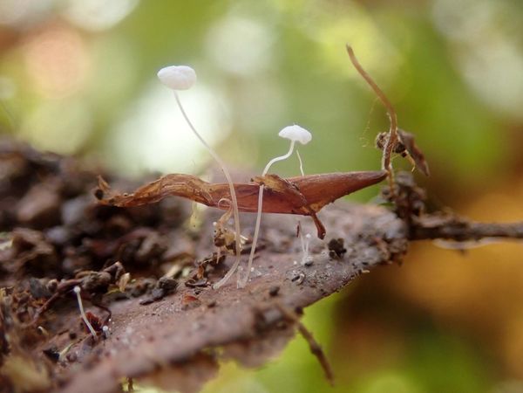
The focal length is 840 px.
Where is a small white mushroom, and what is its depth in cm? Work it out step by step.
Location: (186, 83)
Edge pixels: (175, 65), (238, 263)
Apparent span = √((238 - 175)² + (263 - 65)²) = 208 px
True span ≈ 1.5 cm
Distance = focal length · true span / apparent span = 840 · 1.5 / 208 = 6.1 cm
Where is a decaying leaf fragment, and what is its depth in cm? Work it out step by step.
Location: (246, 194)
Edge pixels: (94, 194), (384, 175)
Apparent span = √((384 - 94)² + (194 - 175)²) = 291 px
True span ≈ 2.4 cm
Distance = focal length · true span / apparent span = 840 · 2.4 / 291 = 6.9 cm
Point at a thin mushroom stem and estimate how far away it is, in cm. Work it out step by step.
Location: (230, 189)
Edge pixels: (174, 90), (237, 266)
Apparent span = √((237 - 174)² + (266 - 90)²) = 187 px
True span ≈ 1.5 cm
Distance = focal length · true span / apparent span = 840 · 1.5 / 187 = 6.7 cm
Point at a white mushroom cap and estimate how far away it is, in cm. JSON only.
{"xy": [177, 77], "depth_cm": 6.3}
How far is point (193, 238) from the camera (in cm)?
8.6
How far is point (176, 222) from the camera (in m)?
0.092
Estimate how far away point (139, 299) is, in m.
0.073
